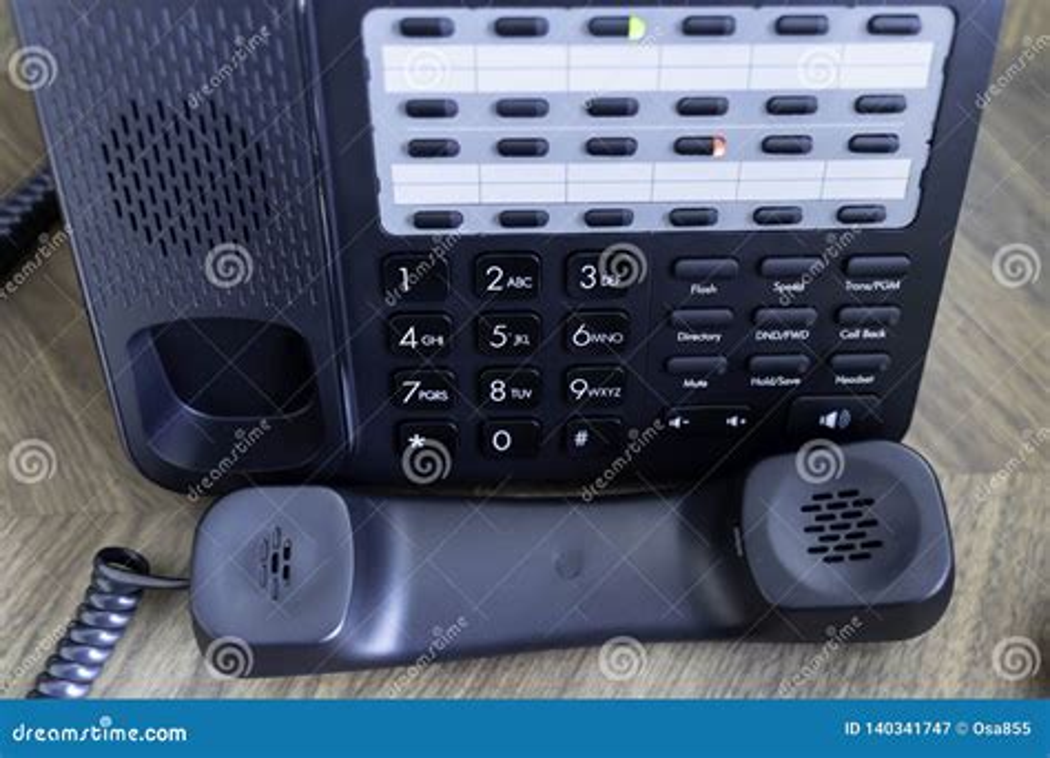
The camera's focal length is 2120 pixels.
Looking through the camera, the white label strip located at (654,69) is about 57.0 cm away.
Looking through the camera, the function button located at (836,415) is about 64.6 cm away.
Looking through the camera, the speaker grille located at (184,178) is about 58.0 cm away.
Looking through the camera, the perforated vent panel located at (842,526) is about 61.9 cm away.
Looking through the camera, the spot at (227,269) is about 60.0 cm away.
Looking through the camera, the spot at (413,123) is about 57.9 cm away.
